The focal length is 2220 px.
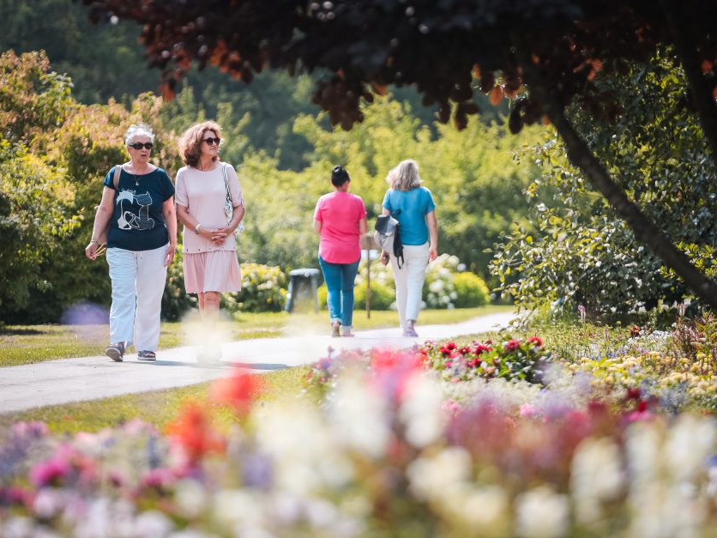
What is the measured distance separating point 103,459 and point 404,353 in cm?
807

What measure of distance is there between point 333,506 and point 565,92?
5.48m

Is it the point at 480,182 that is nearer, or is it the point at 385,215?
the point at 385,215

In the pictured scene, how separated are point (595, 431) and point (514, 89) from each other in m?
3.45

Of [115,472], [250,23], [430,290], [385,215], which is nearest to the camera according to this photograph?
[115,472]

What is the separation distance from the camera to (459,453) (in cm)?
617

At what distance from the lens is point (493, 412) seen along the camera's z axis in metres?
10.2

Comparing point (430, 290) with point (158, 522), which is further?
point (430, 290)

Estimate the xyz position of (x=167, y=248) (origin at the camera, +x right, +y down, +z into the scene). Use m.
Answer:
(-1.59, -0.17, 18.45)

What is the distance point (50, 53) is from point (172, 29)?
69.7 metres

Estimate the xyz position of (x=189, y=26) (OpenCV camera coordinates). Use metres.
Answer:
(-0.67, -0.95, 8.72)

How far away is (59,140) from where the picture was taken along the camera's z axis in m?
33.9

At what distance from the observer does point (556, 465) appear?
21.9 ft

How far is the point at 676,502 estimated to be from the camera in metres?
5.70

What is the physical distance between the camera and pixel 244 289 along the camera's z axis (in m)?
42.1

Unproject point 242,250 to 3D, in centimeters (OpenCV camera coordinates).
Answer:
(-250, -41, 4784)

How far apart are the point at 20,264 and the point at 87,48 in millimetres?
50360

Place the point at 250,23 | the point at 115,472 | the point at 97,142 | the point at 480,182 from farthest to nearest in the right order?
the point at 480,182, the point at 97,142, the point at 250,23, the point at 115,472

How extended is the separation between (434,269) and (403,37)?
3824 cm

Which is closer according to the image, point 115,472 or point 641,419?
point 115,472

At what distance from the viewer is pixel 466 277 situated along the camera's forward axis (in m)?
46.2

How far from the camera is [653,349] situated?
1796 cm

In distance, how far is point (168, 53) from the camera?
9022mm
